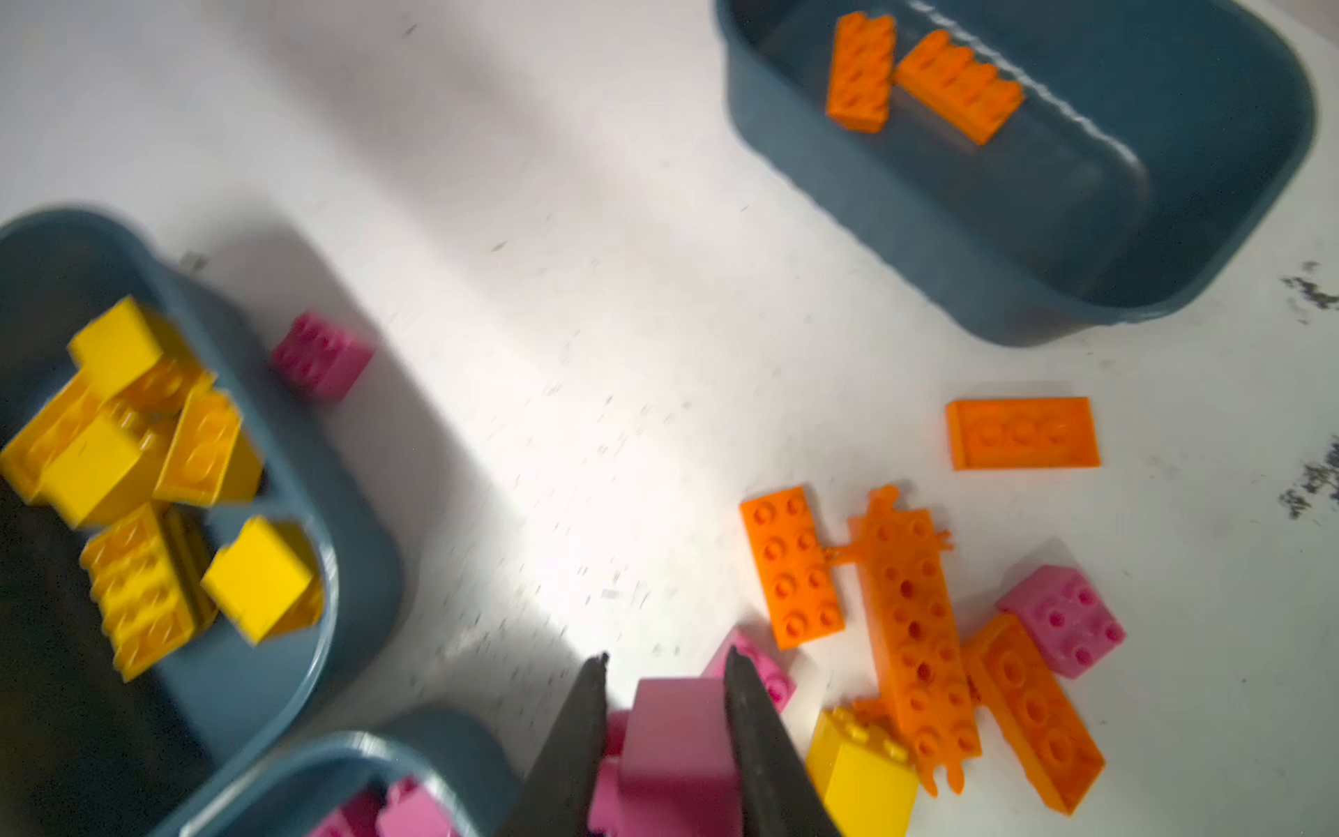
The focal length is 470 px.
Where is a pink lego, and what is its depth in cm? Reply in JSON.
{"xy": [1076, 632], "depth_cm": 20.1}
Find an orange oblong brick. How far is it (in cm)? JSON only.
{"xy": [1039, 722], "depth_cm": 19.7}
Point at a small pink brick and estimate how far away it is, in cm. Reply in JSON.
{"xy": [360, 809], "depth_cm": 20.1}
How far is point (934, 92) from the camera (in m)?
0.262
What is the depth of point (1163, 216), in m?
0.238
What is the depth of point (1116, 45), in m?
0.235
